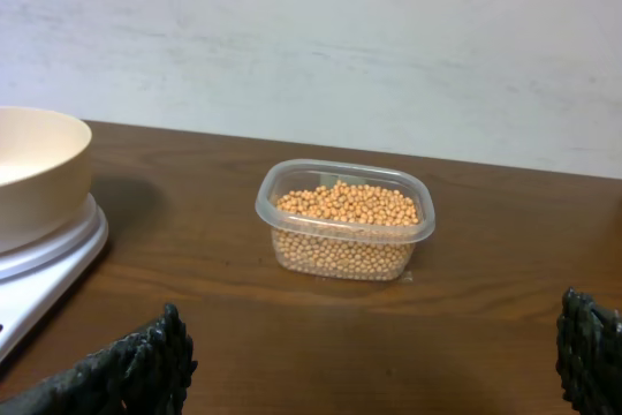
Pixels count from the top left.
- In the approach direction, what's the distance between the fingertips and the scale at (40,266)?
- 6.4 in
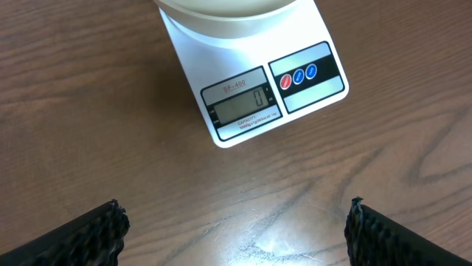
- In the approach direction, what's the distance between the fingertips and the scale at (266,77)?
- 6.6 in
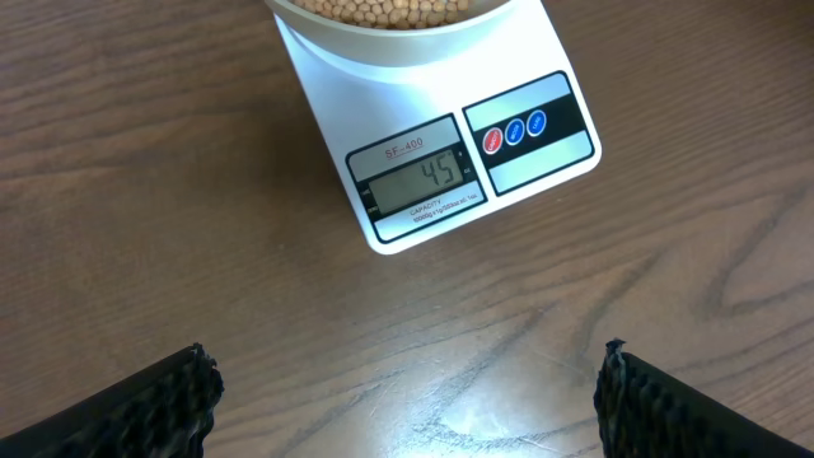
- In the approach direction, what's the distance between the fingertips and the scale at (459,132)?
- 6.6 in
